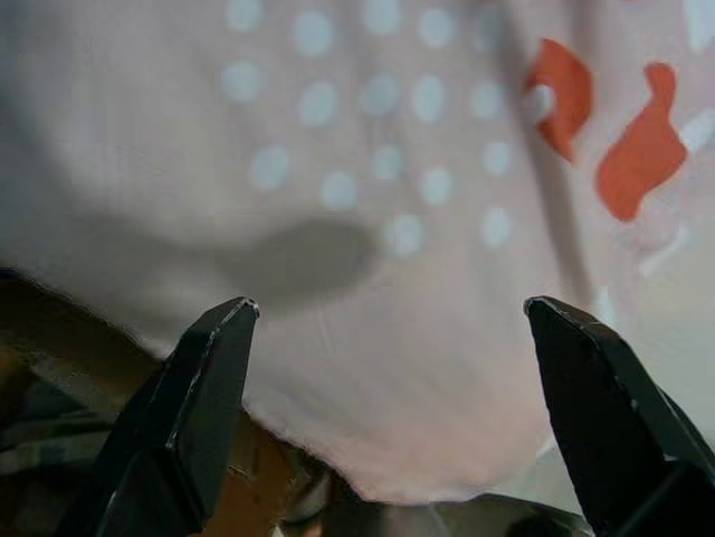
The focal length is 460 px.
camera depth of pixel 170,66:
12cm.
pixel 580,47 camera range:
15cm.
more distant of pixel 217,452 / pixel 584,251:
Pixel 584,251.
pixel 491,212 z-depth:
16cm.
